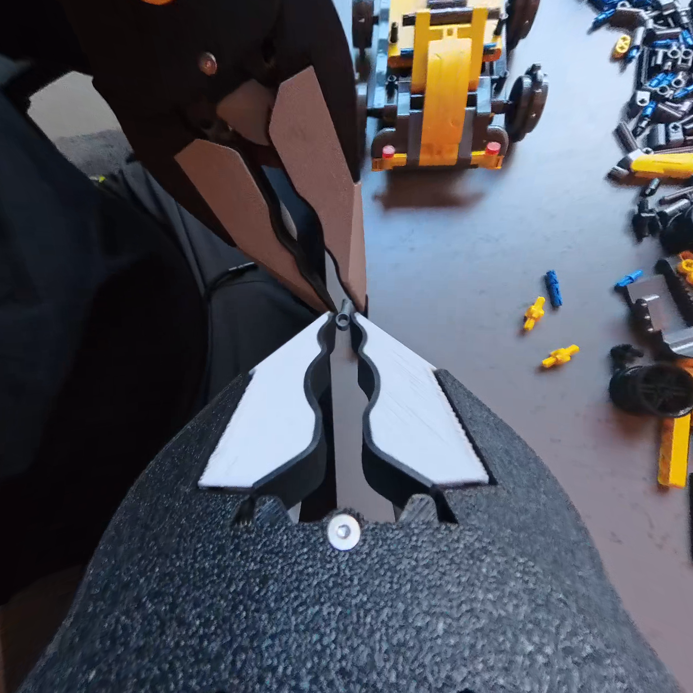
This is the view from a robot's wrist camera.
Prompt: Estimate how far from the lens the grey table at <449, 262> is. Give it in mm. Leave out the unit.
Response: 204

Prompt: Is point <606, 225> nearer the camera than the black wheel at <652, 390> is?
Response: No

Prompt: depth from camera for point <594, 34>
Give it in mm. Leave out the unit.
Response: 221

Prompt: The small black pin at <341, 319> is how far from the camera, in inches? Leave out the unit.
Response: 5.8

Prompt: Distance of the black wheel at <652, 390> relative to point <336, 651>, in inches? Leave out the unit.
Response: 8.4

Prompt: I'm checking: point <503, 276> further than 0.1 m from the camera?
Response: Yes

